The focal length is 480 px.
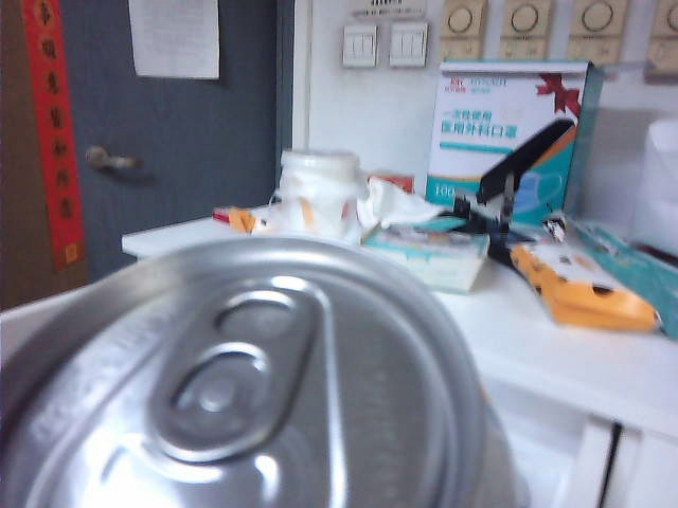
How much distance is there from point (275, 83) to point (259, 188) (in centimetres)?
29.3

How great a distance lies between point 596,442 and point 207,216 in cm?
117.5

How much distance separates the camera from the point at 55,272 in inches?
68.55

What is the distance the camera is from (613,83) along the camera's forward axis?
898mm

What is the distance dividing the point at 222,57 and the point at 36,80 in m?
0.737

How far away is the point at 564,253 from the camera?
507 millimetres

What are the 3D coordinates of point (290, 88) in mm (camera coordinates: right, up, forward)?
(-144, 436, 1281)

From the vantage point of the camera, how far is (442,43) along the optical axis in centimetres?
105.4

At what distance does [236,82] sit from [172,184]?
323 mm

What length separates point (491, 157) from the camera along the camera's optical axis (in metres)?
0.844

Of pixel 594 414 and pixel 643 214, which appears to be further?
pixel 643 214

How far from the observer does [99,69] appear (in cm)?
117.5

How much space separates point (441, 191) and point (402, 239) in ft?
1.297

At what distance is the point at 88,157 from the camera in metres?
1.207

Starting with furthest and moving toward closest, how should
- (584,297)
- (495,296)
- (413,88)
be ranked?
1. (413,88)
2. (495,296)
3. (584,297)

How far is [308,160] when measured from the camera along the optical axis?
0.528 metres

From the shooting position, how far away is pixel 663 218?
0.577 metres

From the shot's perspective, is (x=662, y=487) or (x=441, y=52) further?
(x=441, y=52)

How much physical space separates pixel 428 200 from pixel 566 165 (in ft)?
0.815

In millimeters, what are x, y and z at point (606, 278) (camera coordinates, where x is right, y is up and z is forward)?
(239, -24, 443)

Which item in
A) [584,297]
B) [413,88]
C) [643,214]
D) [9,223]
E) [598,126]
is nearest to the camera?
[584,297]

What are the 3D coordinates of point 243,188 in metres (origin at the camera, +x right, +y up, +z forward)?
(-0.290, 0.181, 1.368)

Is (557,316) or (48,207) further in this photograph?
(48,207)
